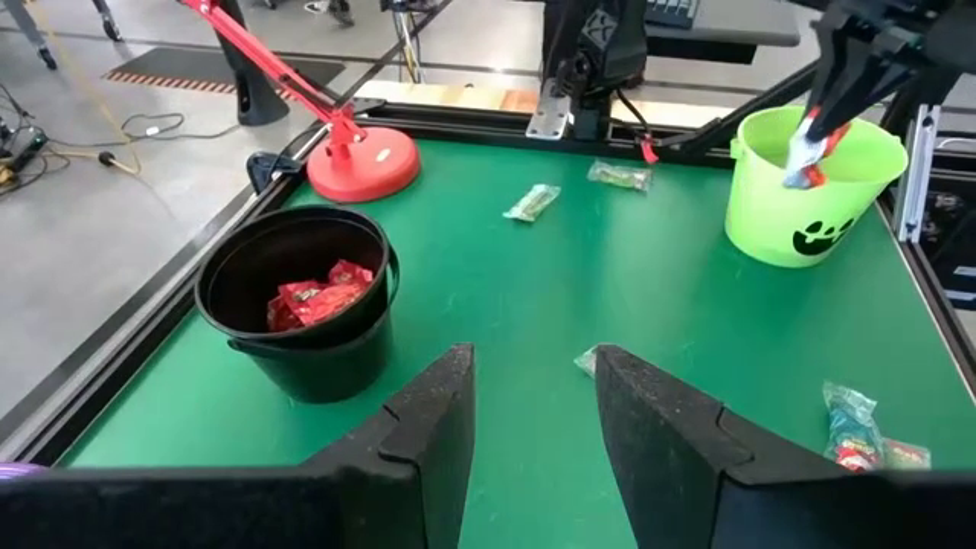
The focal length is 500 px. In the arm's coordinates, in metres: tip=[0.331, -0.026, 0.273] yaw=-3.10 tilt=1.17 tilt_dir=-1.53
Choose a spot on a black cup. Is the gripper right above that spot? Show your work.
Black cup: pixel (299, 299)
Going straight down, the gripper lands: below the picture
Error right in the picture ≈ -0.177 m
Error up in the picture ≈ 0.229 m
Picture right, in the arm's axes = (cos(yaw), sin(yaw)) = (cos(-3.10), sin(-3.10)) = (-0.999, -0.042)
Picture up, in the arm's axes = (-sin(yaw), cos(yaw)) = (0.042, -0.999)
Move = error right * picture right + error up * picture up = -0.177 * (-0.999, -0.042) + 0.229 * (0.042, -0.999) = (0.186, -0.221) m
Target = tip + move = (0.331, -0.026) + (0.186, -0.221) = (0.517, -0.247) m
Length of the move = sqrt(0.186^2 + (-0.221)^2) = 0.289 m
Lined up (within 0.02 m)? 0.289 >= 0.02, so no
